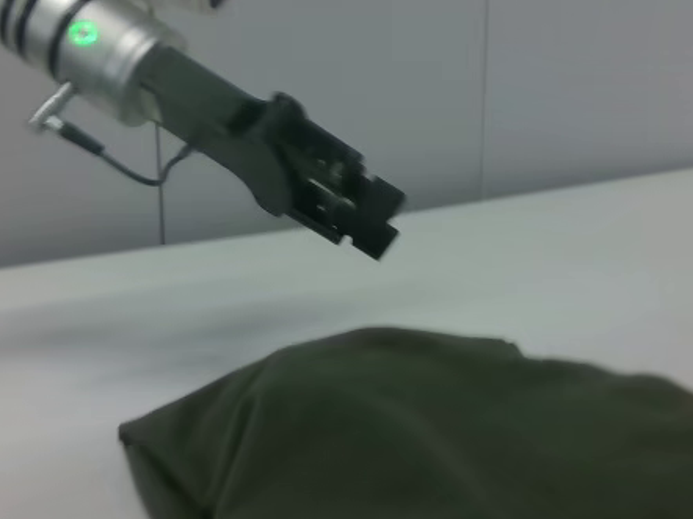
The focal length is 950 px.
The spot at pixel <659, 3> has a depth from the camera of 115.5 cm.
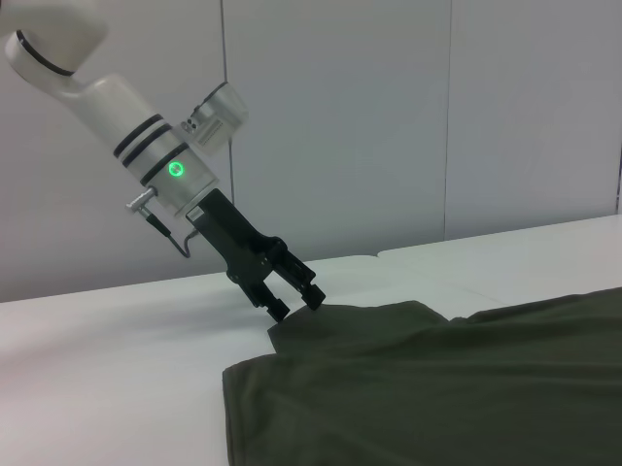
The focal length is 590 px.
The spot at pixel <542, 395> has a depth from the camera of 44.6 cm.
